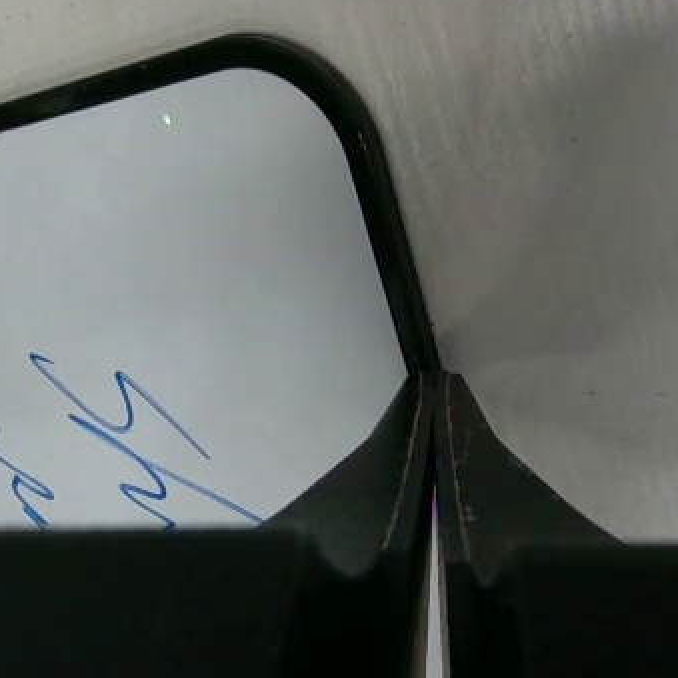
> Give the horizontal offset in the image from the fingertips to the whiteboard located at (107, 315).
[a] 7 cm right
[b] 7 cm left
[b]
> Tell me how much farther the gripper must advance to line up with the whiteboard located at (107, 315).
[a] 6 cm
[b] 3 cm
[c] 1 cm
[b]
